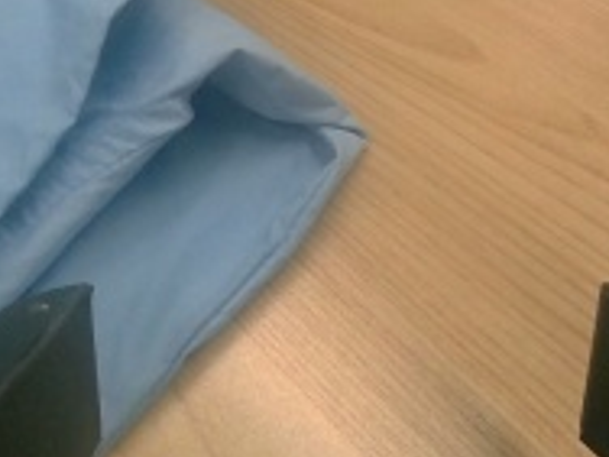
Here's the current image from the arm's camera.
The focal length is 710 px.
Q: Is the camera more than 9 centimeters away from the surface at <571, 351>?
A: yes
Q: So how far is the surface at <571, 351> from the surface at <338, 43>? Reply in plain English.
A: Straight-line distance, the surface at <571, 351> to the surface at <338, 43>: 9.5 centimeters.
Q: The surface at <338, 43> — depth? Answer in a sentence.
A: The surface at <338, 43> has a depth from the camera of 18.1 centimeters.
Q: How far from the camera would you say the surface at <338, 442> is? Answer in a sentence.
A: Along the camera's viewing axis, the surface at <338, 442> is 11.7 centimeters out.
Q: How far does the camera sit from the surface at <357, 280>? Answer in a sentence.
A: The z-distance from the camera to the surface at <357, 280> is 13.7 centimeters.
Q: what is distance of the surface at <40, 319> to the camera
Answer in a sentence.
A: The surface at <40, 319> sits 8.1 centimeters from the camera.
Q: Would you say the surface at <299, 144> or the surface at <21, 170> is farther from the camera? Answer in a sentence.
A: Between the surface at <299, 144> and the surface at <21, 170>, the greater distance from the camera belongs to the surface at <299, 144>.
